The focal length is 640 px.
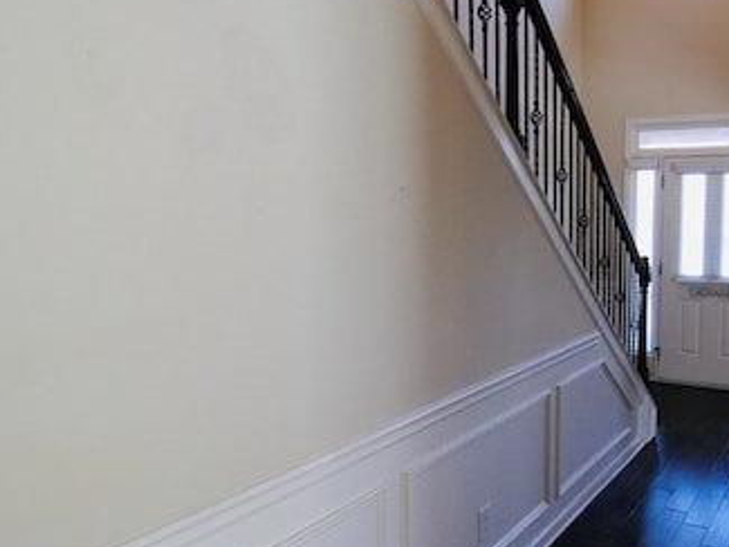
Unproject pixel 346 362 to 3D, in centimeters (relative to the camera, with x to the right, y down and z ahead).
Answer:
(-3, 23, 172)

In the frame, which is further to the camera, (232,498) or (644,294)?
(644,294)

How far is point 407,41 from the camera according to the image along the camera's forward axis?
1.84m

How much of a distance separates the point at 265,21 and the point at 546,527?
2370mm

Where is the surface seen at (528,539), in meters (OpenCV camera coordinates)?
(0.70, 1.13, 2.65)

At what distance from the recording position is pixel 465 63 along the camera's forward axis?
6.72 feet

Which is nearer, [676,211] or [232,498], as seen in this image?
[232,498]

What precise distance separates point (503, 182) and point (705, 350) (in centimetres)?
395

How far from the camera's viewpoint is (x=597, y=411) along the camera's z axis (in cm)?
328

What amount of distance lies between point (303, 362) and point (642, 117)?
480 cm

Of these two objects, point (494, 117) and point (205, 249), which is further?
point (494, 117)

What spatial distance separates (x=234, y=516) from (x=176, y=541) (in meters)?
0.13

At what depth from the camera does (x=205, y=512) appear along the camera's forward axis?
142cm

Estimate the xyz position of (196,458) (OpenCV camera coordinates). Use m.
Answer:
(-0.32, 0.37, 1.40)

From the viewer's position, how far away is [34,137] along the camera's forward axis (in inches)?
45.1

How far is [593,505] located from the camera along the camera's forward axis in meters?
3.15

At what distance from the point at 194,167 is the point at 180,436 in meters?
0.53

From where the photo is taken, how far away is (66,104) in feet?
3.86

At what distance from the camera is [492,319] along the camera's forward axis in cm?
230

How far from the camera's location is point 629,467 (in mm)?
3560

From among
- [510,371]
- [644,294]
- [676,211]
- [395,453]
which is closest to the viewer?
[395,453]

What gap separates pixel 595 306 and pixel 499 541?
1295 mm

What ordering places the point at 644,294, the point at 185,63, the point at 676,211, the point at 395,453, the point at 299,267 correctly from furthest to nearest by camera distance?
the point at 676,211 → the point at 644,294 → the point at 395,453 → the point at 299,267 → the point at 185,63
